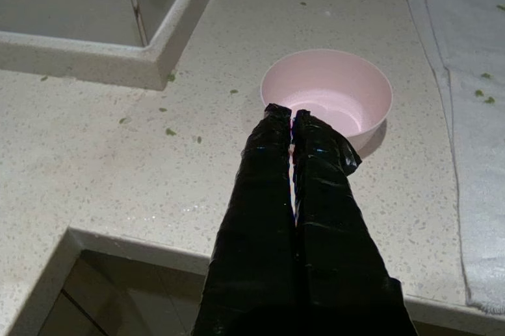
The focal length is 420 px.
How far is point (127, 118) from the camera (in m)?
0.423
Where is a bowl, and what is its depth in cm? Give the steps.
Position in the image: (325, 82)
Opposite edges: (274, 63), (385, 116)
Size in pixels = sqrt((385 - 274)^2 + (116 - 63)^2) = 123 px
True size: about 12.4 cm
Distance = focal length * true size / size in pixels = 420 * 12.4 / 123 = 42.3 cm
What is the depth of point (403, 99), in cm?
42.2
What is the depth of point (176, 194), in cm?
36.7
